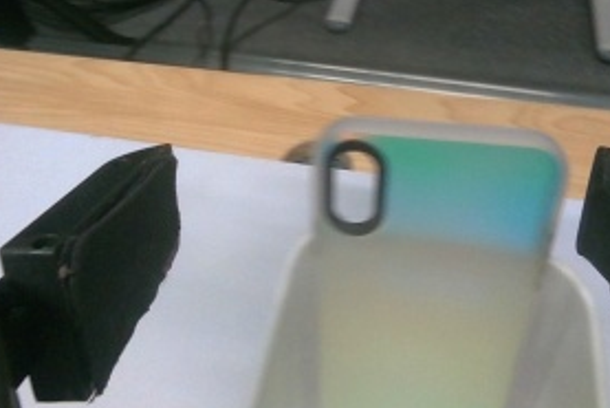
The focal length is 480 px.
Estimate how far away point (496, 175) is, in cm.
13.7
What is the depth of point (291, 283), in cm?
15.7
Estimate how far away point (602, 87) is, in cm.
123.1
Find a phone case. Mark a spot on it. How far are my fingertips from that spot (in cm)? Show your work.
Where the fingertips would meet: pixel (367, 172), depth ≈ 11.2 cm
Phone case: pixel (412, 287), depth ≈ 15.6 cm
Ahead = object depth − fingertip depth = 15.6 − 11.2 = 4.4 cm
Right of the fingertips ≈ 1.8 cm
Down from the fingertips ≈ 4.0 cm
Straight-line distance = √(ahead² + right² + down²) = √(4.4² + 1.8² + 4.0²) = 6.2 cm
